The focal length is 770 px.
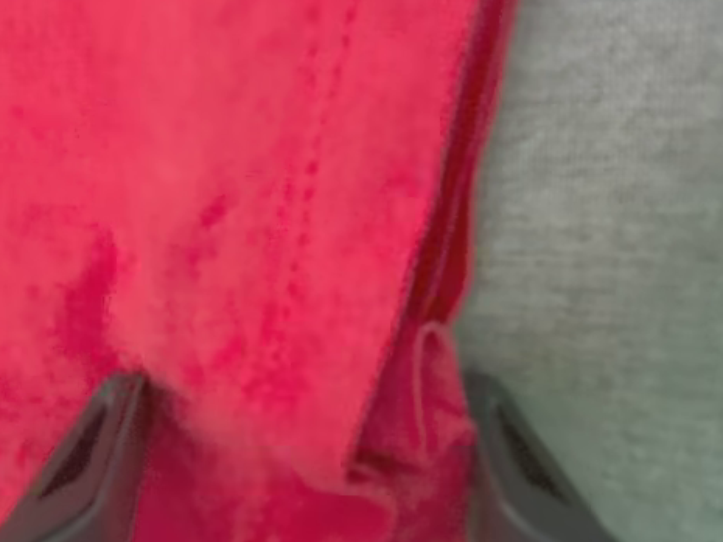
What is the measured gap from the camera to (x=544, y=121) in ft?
0.333

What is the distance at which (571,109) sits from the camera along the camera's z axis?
3.95 inches

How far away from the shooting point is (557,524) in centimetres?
7.7

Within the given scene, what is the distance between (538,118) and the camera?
0.333 ft

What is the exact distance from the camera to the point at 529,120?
0.102 metres
